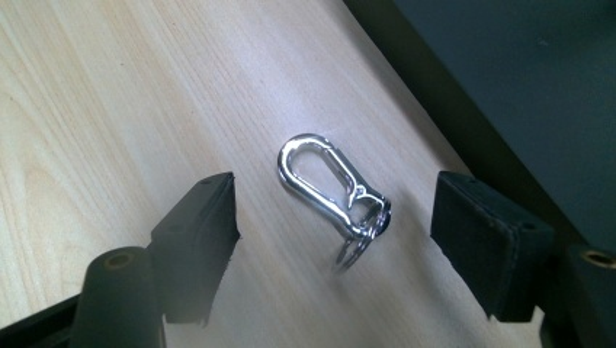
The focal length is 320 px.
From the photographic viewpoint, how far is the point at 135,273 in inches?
2.44

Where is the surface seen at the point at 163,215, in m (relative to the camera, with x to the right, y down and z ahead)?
(-0.056, 0.016, 0.122)

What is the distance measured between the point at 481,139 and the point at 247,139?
8.6cm

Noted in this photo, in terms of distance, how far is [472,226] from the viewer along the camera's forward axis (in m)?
0.078

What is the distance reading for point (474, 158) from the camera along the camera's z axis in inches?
4.57

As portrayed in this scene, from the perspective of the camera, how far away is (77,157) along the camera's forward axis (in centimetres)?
12.7

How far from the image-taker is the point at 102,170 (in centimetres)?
12.6

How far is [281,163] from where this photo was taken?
0.124 m

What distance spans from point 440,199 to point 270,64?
3.46 inches

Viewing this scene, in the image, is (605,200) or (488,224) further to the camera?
(605,200)

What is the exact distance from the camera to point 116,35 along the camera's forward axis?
14.0cm

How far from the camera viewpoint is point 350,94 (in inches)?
5.15

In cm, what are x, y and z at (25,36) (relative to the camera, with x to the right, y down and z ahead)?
(-12.7, -6.1, 14.1)

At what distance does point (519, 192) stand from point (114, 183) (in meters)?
0.148

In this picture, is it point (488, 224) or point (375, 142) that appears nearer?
point (488, 224)

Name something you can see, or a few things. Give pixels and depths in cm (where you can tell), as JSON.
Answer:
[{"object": "clip", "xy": [324, 183], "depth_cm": 12.3}, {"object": "key ring", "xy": [355, 251]}]

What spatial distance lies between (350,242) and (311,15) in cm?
10.0

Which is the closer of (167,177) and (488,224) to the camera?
(488,224)
